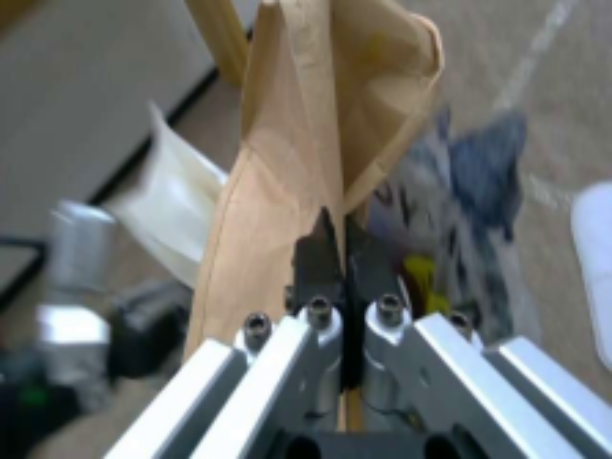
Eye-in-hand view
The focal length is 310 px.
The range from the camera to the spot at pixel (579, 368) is 46 cm.
